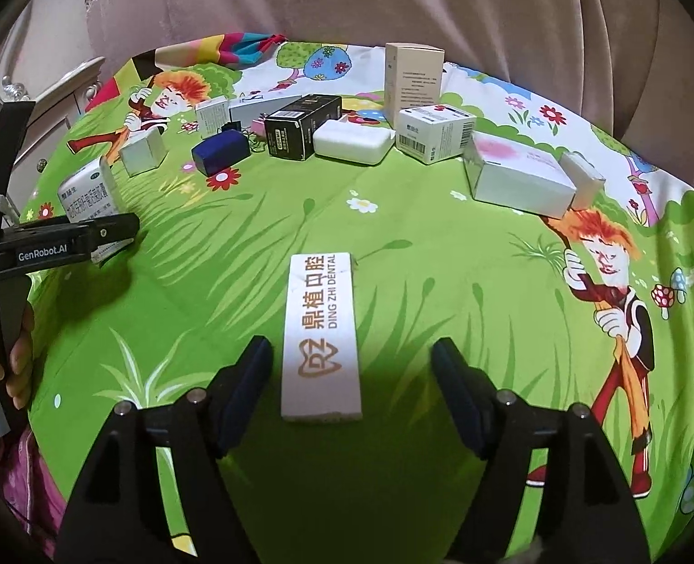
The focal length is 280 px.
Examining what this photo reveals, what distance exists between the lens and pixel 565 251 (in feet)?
0.533

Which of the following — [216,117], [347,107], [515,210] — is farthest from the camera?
[347,107]

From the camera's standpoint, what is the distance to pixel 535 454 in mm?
89

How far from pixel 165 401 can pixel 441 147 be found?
0.266 metres

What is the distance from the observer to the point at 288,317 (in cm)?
13.2

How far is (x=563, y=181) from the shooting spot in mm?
161

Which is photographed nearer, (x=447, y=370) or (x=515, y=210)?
(x=447, y=370)

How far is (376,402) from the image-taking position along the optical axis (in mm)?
111

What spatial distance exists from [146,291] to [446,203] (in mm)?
215

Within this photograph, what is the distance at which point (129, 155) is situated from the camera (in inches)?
8.47

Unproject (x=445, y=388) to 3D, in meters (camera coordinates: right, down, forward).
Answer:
(0.038, 0.042, 0.099)

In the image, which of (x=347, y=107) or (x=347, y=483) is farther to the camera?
(x=347, y=107)

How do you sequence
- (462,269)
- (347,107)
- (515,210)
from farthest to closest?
1. (347,107)
2. (515,210)
3. (462,269)

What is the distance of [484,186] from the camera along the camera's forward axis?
183 mm

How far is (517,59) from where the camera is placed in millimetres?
250

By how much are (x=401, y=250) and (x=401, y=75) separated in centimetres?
19.2

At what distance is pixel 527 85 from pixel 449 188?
0.305 meters

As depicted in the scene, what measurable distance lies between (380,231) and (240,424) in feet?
0.439

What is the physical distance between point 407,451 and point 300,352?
0.064m

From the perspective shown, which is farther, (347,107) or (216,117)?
(347,107)

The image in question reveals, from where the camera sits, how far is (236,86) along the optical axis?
1.260 ft

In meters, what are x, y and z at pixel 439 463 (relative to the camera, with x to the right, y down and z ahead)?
(0.038, 0.076, 0.094)

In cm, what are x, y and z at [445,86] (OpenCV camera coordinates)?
(14.5, -28.8, 32.0)
